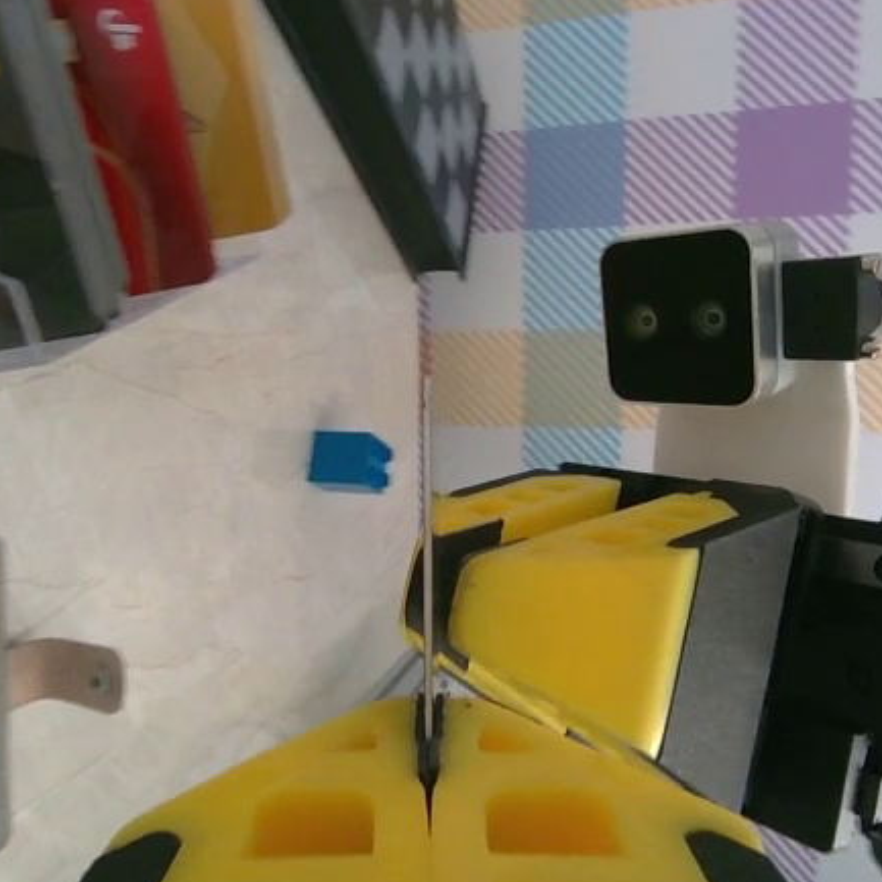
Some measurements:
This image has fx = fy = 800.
If you slide a sheet of paper down over the printed photo from its top edge, which of the blue block at 349,459 or the yellow card at 233,94 gets hidden first?
The yellow card

Going to the blue block at 349,459 after the red card at 141,115, would the gripper head left or right?
Right

To slide the blue block at 349,459 toward the red card at 141,115, which way should I push it, right or left, from the camera's view?
Left

If you cut the picture in two and binned the half without the yellow card at 233,94, which half, left or right, did you bin?
Right

In 'the blue block at 349,459 is ___ the camera than the red card at 141,115', which phrase, farther from or closer to, would make the sentence right?
Farther from

